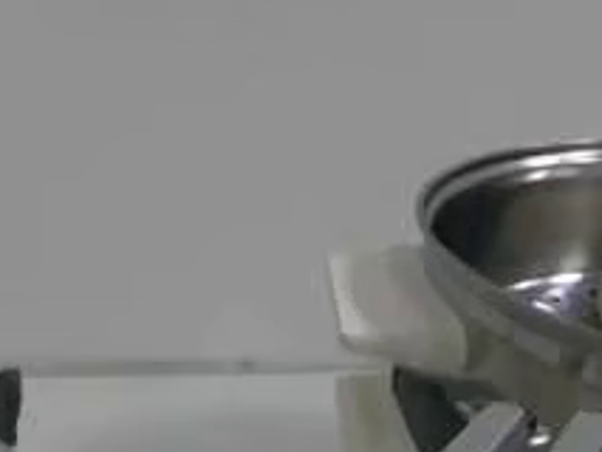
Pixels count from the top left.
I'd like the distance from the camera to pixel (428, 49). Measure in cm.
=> 66.4 cm
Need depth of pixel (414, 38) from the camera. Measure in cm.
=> 65.9 cm
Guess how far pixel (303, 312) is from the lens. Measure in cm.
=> 72.4 cm
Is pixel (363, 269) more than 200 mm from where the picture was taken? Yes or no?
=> Yes
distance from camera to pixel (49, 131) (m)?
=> 0.649 m
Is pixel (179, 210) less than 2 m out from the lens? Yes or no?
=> Yes
